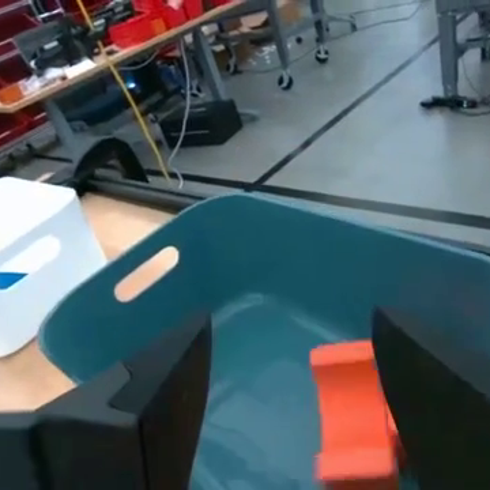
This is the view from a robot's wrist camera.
Prompt: Left or right: which way must the jaws travel to line up with the orange arch block?
Response: I'd say right.

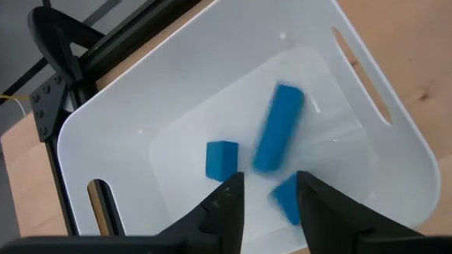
Prompt: Left or right: which way must the jaws travel to line up with the blue block at (221,158)?
Response: I'd say left.

